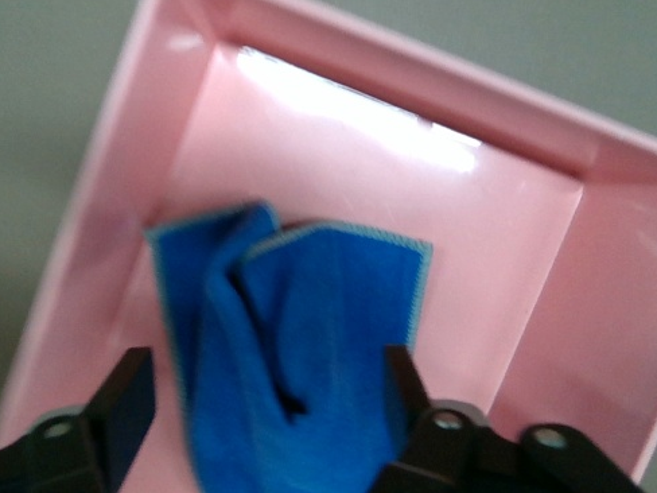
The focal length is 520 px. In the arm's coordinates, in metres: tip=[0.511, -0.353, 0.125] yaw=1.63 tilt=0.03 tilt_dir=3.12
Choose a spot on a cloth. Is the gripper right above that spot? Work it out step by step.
Cloth: pixel (283, 318)
Spot straight below the gripper: (279, 281)
Gap right in the image ≈ 0.002 m
Gap up in the image ≈ -0.018 m
Image right, in the arm's axes = (cos(yaw), sin(yaw)) = (cos(1.63), sin(1.63)) = (-0.059, 0.998)
Image up, in the arm's axes = (-sin(yaw), cos(yaw)) = (-0.998, -0.059)
Move = gap right * image right + gap up * image up = 0.002 * (-0.059, 0.998) + (-0.018) * (-0.998, -0.059) = (0.018, 0.003) m
Goal = tip + move = (0.511, -0.353) + (0.018, 0.003) = (0.529, -0.350) m
Distance to move = sqrt(0.018^2 + 0.003^2) = 0.018 m
Lined up (within 0.02 m)? 0.018 < 0.02, so yes
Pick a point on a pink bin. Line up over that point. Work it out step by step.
Pink bin: pixel (579, 232)
Spot straight below the gripper: (279, 281)
Gap right in the image ≈ 0.164 m
Gap up in the image ≈ 0.014 m
Image right, in the arm's axes = (cos(yaw), sin(yaw)) = (cos(1.63), sin(1.63)) = (-0.059, 0.998)
Image up, in the arm's axes = (-sin(yaw), cos(yaw)) = (-0.998, -0.059)
Move = gap right * image right + gap up * image up = 0.164 * (-0.059, 0.998) + 0.014 * (-0.998, -0.059) = (-0.024, 0.163) m
Goal = tip + move = (0.511, -0.353) + (-0.024, 0.163) = (0.487, -0.190) m
Distance to move = sqrt((-0.024)^2 + 0.163^2) = 0.165 m
Lined up before the move (within 0.02 m)? 0.165 >= 0.02, so no
